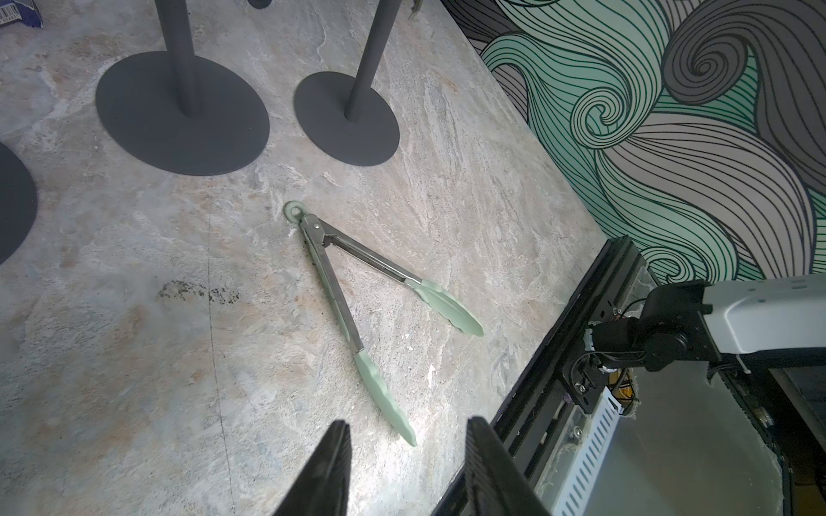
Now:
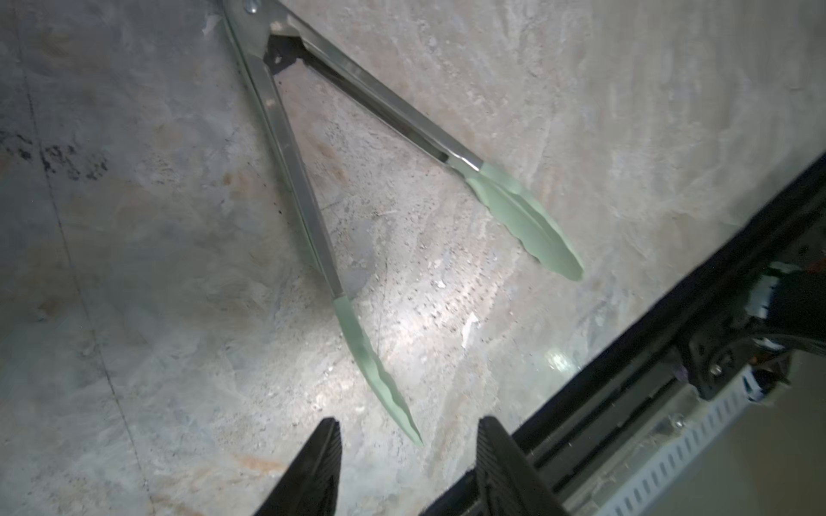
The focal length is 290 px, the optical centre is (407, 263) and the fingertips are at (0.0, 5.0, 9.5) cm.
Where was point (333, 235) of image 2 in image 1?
[353, 320]
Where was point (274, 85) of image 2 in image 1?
[323, 249]
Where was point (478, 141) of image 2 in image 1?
[417, 271]
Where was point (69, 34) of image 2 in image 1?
[231, 240]
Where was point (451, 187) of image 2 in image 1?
[407, 294]
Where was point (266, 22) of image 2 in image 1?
[319, 229]
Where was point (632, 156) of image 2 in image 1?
[495, 273]
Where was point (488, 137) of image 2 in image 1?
[421, 269]
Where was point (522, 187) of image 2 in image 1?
[443, 290]
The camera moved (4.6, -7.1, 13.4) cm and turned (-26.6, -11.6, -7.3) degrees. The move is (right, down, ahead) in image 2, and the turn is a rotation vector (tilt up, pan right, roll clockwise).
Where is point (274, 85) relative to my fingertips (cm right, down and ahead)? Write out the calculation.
In image 1: (323, 249)
Lens distortion: small
Corrected for the turn = (323, 249) rotated by (26.6, 11.6, 7.3) degrees = (389, 95)
Disparity in x = 389 - 274 = 115 px
Pixels from centre = 389 - 407 = -18 px
Depth = (focal length * move right - pixels from centre * move ahead) / disparity = (290 * 4.6 - (-18) * 13.4) / 115 = (1334 - (-241.2)) / 115 = 1575.2 / 115 = 13.7 cm
Right of the camera ≈ -6.3 cm
Down from the camera ≈ -7.9 cm
Offset = (right, down, depth) - fingertips = (-6.3, -7.9, 13.7) - (0.0, 5.0, 9.5) = (-6.3, -12.9, 4.2) cm
Would the fingertips close on that exact spot? no
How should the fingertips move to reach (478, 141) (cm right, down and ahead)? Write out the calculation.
In image 1: (417, 271)
Lens distortion: small
Corrected for the turn = (417, 271) rotated by (26.6, 11.6, 7.3) degrees = (490, 131)
Disparity in x = 490 - 478 = 12 px
Pixels from centre = 490 - 407 = 83 px
Depth = (focal length * move right - pixels from centre * move ahead) / disparity = (290 * 4.6 - 83 * 13.4) / 12 = (1334 - 1112.2) / 12 = 221.8 / 12 = 18.5 cm
Right of the camera ≈ 4.5 cm
Down from the camera ≈ -7.3 cm
Offset = (right, down, depth) - fingertips = (4.5, -7.3, 18.5) - (0.0, 5.0, 9.5) = (4.5, -12.3, 9.0) cm
Would the fingertips close on that exact spot? no
